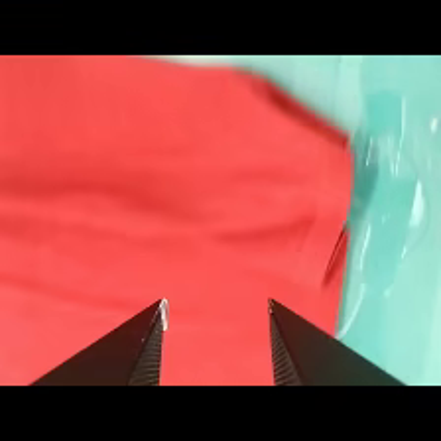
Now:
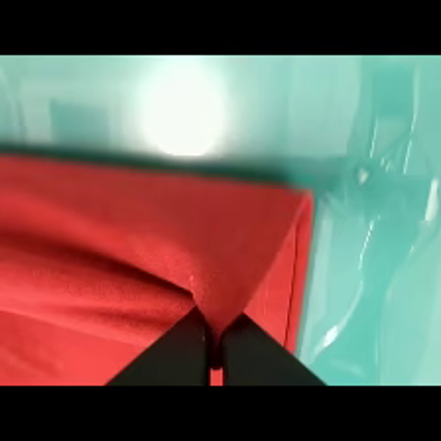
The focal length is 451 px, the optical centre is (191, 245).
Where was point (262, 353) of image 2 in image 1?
on the gripper
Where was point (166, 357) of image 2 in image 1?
on the gripper
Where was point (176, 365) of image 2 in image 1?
on the gripper
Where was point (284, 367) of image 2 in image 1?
on the gripper
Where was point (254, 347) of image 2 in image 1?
on the gripper
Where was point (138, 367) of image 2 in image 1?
on the gripper
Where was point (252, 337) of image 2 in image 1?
on the gripper
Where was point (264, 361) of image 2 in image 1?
on the gripper
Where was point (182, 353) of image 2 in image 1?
on the gripper
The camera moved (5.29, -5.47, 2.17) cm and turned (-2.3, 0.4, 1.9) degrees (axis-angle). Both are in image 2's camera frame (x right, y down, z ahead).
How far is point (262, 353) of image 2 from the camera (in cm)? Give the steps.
Same point in image 1: it moves with the camera, so can't triangulate
Estimated depth ≈ 12.3 cm
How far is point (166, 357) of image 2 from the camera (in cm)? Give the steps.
Same point in image 1: it moves with the camera, so can't triangulate
Estimated depth ≈ 11.7 cm
